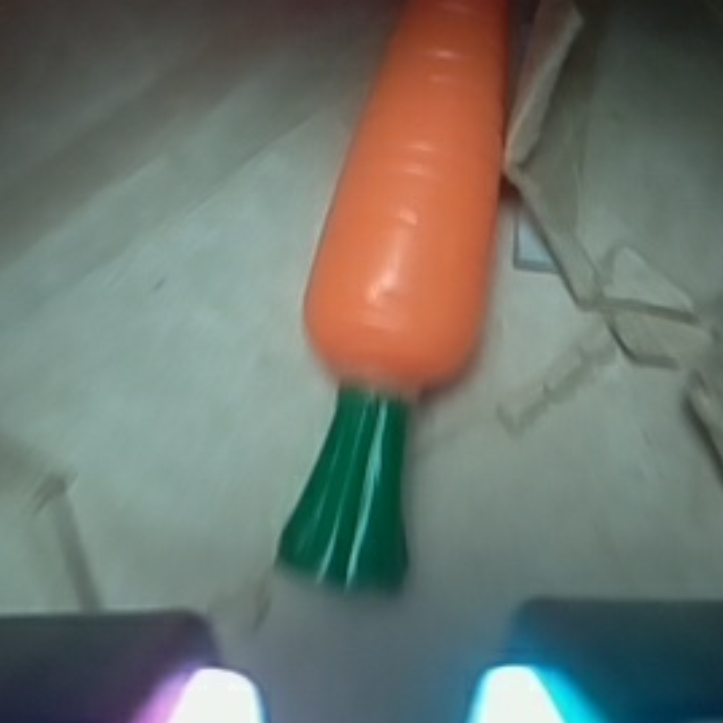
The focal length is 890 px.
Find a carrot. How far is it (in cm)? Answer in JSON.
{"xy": [393, 307], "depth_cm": 13.7}
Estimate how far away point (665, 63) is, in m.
0.158
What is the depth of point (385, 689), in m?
0.150
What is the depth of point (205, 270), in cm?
15.7
